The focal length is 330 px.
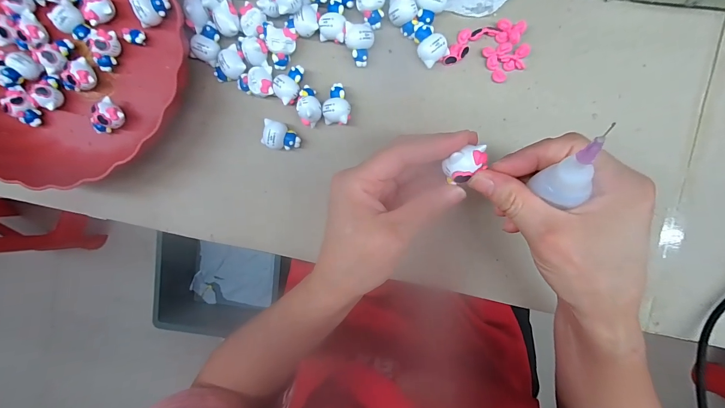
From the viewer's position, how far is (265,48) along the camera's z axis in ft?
0.953

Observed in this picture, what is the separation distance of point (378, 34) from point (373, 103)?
2.38 inches

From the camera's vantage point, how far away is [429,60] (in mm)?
281

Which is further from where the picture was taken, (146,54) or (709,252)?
(146,54)

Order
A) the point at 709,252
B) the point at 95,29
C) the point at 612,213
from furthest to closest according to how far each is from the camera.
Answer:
the point at 95,29 → the point at 709,252 → the point at 612,213

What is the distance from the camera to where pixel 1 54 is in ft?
1.050

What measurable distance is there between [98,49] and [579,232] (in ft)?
1.351

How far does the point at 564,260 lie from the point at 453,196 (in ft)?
0.230

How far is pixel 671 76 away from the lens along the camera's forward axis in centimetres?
27.4

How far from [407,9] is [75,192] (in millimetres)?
351

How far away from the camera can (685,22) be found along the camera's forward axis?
27.0cm

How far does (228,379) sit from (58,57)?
1.124ft

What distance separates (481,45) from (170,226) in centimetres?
33.4

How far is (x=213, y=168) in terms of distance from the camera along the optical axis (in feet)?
1.047

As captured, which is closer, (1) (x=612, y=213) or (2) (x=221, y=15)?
(1) (x=612, y=213)

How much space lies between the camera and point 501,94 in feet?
0.949

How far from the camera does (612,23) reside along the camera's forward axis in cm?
27.7

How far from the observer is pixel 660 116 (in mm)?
276

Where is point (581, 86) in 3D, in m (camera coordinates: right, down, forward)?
(0.189, -0.101, 0.284)

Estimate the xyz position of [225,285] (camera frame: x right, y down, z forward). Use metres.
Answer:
(-0.462, 0.276, 1.113)

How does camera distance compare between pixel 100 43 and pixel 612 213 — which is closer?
pixel 612 213

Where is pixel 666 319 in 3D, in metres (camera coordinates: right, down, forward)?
(0.263, 0.100, 0.285)

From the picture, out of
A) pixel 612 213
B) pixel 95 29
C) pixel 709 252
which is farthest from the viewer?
pixel 95 29
